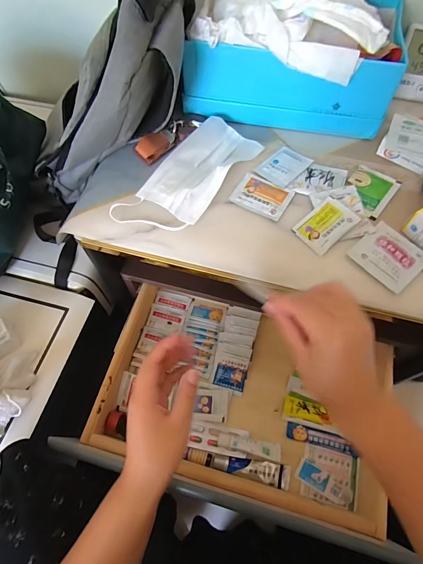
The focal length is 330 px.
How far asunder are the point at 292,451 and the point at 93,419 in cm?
30.2

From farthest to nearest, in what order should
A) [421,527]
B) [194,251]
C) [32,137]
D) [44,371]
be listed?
[32,137] > [44,371] > [194,251] > [421,527]

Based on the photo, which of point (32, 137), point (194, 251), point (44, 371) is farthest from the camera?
point (32, 137)

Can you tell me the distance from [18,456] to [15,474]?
1.8 cm

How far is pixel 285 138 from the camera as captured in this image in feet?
1.57

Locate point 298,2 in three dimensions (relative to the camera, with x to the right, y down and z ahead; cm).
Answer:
(9.8, -31.6, 37.5)

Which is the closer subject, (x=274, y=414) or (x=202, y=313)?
(x=274, y=414)

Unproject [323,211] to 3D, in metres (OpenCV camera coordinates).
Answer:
(0.137, -0.087, 0.408)

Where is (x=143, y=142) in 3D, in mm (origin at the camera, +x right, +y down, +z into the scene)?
(-88, -180, 430)

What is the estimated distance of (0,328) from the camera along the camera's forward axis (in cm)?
47.2

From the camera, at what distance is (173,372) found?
1.198ft

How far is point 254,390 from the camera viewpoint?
21.82 inches

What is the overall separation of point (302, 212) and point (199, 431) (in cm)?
36.4

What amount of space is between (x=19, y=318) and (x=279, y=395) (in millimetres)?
427

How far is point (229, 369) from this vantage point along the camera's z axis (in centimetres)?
55.9

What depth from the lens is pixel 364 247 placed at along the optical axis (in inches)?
15.10

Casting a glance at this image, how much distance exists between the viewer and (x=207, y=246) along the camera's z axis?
40.2cm

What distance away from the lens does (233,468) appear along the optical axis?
1.599ft

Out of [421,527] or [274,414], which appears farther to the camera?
[274,414]

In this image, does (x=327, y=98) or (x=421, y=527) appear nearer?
(x=421, y=527)

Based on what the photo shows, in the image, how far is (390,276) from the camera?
36.8 cm

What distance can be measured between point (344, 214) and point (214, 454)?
39.0 centimetres

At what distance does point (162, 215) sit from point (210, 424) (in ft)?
1.10
